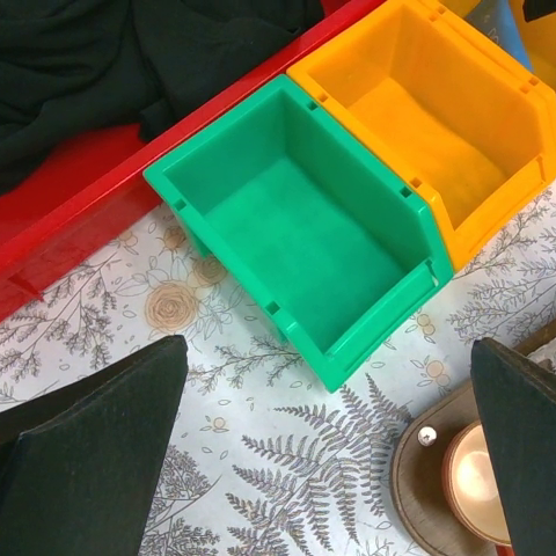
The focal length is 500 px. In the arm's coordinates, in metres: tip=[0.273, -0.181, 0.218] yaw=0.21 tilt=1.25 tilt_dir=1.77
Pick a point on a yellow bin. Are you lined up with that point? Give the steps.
Yellow bin: pixel (438, 103)
Going straight down, the gripper lands at: (325, 421)
Offset right in the picture ≈ 0.093 m
Offset up in the picture ≈ 0.254 m
Picture right, in the arm's axes = (cos(yaw), sin(yaw)) = (cos(0.21), sin(0.21)) = (0.978, 0.208)
Picture up, in the arm's axes = (-sin(yaw), cos(yaw)) = (-0.208, 0.978)
Move = offset right × picture right + offset up × picture up = 0.093 × (0.978, 0.208) + 0.254 × (-0.208, 0.978) = (0.038, 0.268) m
Goal = tip + move = (0.273, -0.181) + (0.038, 0.268) = (0.311, 0.087) m
Length of the move = √(0.038² + 0.268²) = 0.271 m
Lined up (within 0.02 m)? 0.271 ≥ 0.02, so no
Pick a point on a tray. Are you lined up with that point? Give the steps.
Tray: pixel (431, 524)
Going straight down, the gripper lands at: (325, 421)
Offset right in the picture ≈ 0.064 m
Offset up in the picture ≈ -0.064 m
Picture right, in the arm's axes = (cos(yaw), sin(yaw)) = (cos(0.21), sin(0.21)) = (0.978, 0.208)
Picture up, in the arm's axes = (-sin(yaw), cos(yaw)) = (-0.208, 0.978)
Move = offset right × picture right + offset up × picture up = 0.064 × (0.978, 0.208) + (-0.064) × (-0.208, 0.978) = (0.076, -0.049) m
Goal = tip + move = (0.273, -0.181) + (0.076, -0.049) = (0.349, -0.230) m
Length of the move = √(0.076² + (-0.049)²) = 0.090 m
Lined up (within 0.02 m)? 0.090 ≥ 0.02, so no
